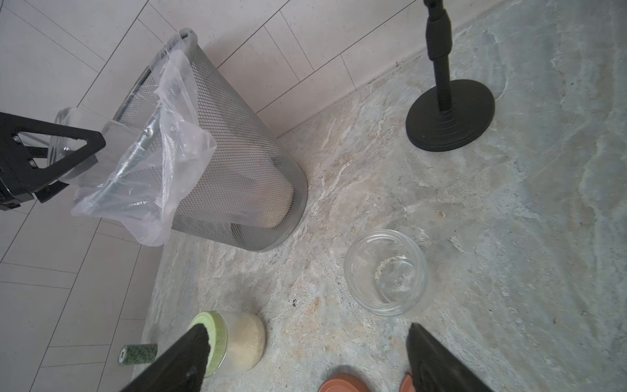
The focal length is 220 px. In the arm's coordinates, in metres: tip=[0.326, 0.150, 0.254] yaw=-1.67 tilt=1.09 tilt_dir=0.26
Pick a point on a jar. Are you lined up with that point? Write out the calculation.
Jar: pixel (236, 330)
Where the gripper would land if it went straight down: (416, 339)
Gap right in the image ≈ -0.239 m
Gap up in the image ≈ 0.011 m
Image right, in the arm's axes = (cos(yaw), sin(yaw)) = (cos(-1.67), sin(-1.67)) = (-0.099, -0.995)
Image up, in the arm's axes = (-sin(yaw), cos(yaw)) = (0.995, -0.099)
Move = gap right · image right + gap up · image up = -0.239 · (-0.099, -0.995) + 0.011 · (0.995, -0.099) = (0.035, 0.237) m
Target = tip + move = (0.326, 0.150) + (0.035, 0.237) = (0.361, 0.387) m
Length of the move = √(0.035² + 0.237²) = 0.240 m
Lined up (within 0.02 m)? 0.240 ≥ 0.02, so no
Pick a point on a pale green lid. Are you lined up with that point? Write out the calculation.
Pale green lid: pixel (210, 319)
Where the gripper would land if it went straight down: (416, 339)
Gap right in the image ≈ -0.256 m
Gap up in the image ≈ 0.023 m
Image right, in the arm's axes = (cos(yaw), sin(yaw)) = (cos(-1.67), sin(-1.67)) = (-0.099, -0.995)
Image up, in the arm's axes = (-sin(yaw), cos(yaw)) = (0.995, -0.099)
Move = gap right · image right + gap up · image up = -0.256 · (-0.099, -0.995) + 0.023 · (0.995, -0.099) = (0.048, 0.252) m
Target = tip + move = (0.326, 0.150) + (0.048, 0.252) = (0.374, 0.402) m
Length of the move = √(0.048² + 0.252²) = 0.257 m
Lined up (within 0.02 m)? 0.257 ≥ 0.02, so no
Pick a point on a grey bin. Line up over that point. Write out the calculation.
Grey bin: pixel (242, 208)
Where the gripper would land if it went straight down: (416, 339)
Gap right in the image ≈ -0.203 m
Gap up in the image ≈ 0.175 m
Image right, in the arm's axes = (cos(yaw), sin(yaw)) = (cos(-1.67), sin(-1.67)) = (-0.099, -0.995)
Image up, in the arm's axes = (-sin(yaw), cos(yaw)) = (0.995, -0.099)
Move = gap right · image right + gap up · image up = -0.203 · (-0.099, -0.995) + 0.175 · (0.995, -0.099) = (0.194, 0.185) m
Target = tip + move = (0.326, 0.150) + (0.194, 0.185) = (0.520, 0.335) m
Length of the move = √(0.194² + 0.185²) = 0.268 m
Already lined up (within 0.02 m)? 0.268 ≥ 0.02, so no
